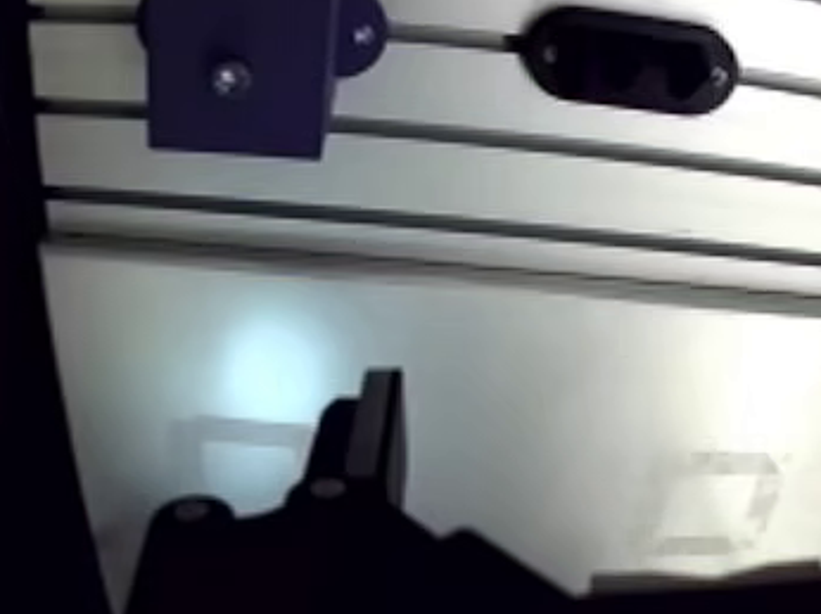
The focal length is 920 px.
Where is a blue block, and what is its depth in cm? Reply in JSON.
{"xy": [243, 48], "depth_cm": 34.6}
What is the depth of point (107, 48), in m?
0.411
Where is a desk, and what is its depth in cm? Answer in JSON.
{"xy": [653, 250], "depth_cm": 48.6}
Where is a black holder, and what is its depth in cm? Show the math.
Position in the image: (634, 60)
Opposite edges: (513, 43), (738, 78)
Size in pixels = √((738 - 513)² + (78 - 43)²) = 228 px
True size ≈ 11.0 cm
Distance from the camera = focal length · true size / size in pixels = 920 · 11.0 / 228 = 44.4 cm
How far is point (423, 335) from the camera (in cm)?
49.7
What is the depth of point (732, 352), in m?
0.511
